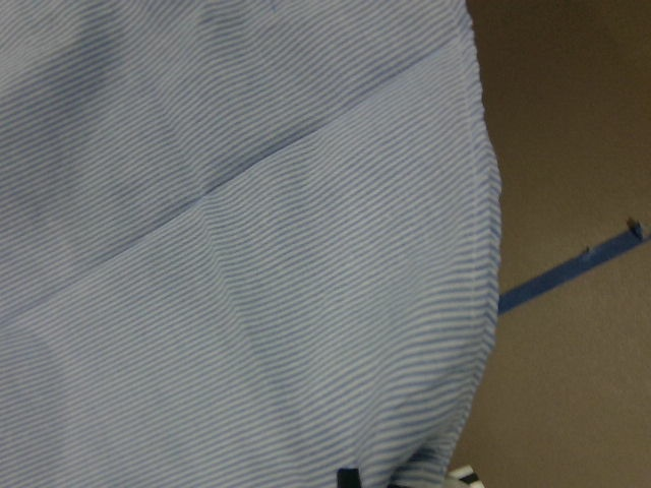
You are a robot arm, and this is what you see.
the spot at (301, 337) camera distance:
20.1 cm
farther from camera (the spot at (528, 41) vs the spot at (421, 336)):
the spot at (528, 41)
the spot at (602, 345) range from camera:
24.4 cm
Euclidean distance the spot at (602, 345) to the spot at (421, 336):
14.4 cm
